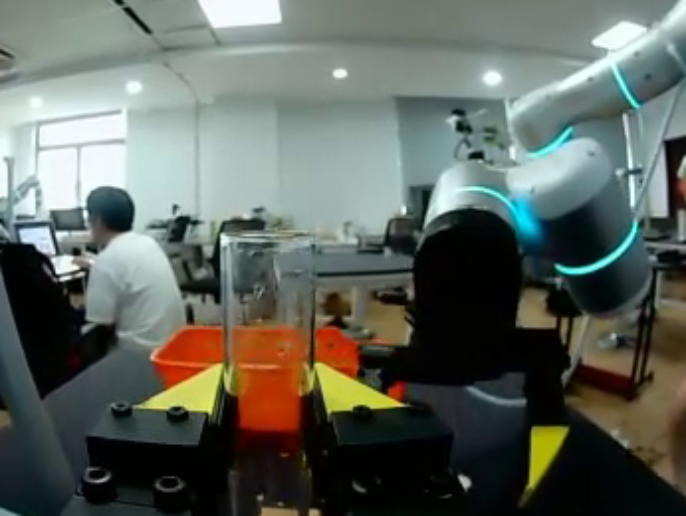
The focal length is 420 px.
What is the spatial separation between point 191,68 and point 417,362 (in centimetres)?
430.6

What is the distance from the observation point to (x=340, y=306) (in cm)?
384.9

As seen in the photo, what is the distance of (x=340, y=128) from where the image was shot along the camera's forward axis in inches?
201.19

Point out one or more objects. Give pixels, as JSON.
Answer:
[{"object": "test tube", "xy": [266, 312]}]

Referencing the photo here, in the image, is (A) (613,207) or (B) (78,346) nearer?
(A) (613,207)

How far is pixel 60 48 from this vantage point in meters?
2.845

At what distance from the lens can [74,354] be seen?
3.550ft

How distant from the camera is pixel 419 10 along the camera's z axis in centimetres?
302.6

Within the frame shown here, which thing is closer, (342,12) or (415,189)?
(342,12)

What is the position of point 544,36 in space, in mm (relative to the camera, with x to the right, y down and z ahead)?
(2079, -2044, 3386)

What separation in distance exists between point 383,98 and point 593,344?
12.704 ft

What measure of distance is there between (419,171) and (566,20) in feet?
8.967

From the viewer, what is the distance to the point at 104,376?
55.4 centimetres

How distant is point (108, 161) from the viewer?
4.812m

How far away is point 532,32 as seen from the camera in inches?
131.02

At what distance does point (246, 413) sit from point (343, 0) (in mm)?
3404

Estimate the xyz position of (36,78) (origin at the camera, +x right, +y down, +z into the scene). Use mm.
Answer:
(-3096, -1811, 3186)

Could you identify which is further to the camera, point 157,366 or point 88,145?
point 88,145
